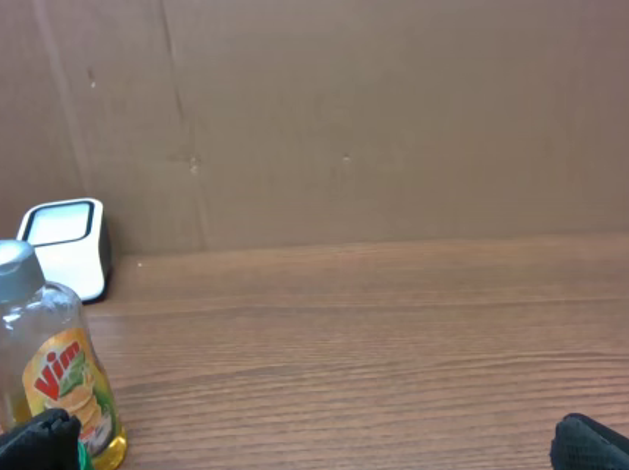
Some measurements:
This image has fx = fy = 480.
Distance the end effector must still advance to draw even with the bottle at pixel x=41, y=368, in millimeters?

142 millimeters.

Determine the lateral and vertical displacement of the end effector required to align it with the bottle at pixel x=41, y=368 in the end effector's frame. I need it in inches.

Left: 6.3 inches, then down: 3.6 inches.

